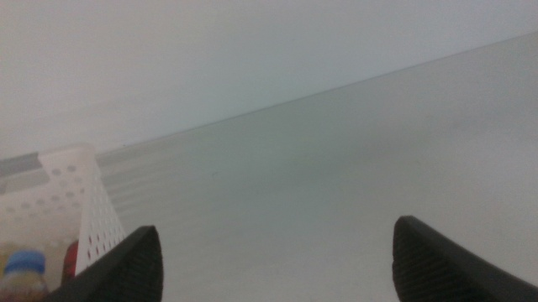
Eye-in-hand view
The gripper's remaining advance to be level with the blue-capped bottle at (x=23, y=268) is 18.2 cm.
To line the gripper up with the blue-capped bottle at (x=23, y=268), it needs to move 22.3 cm to the left.
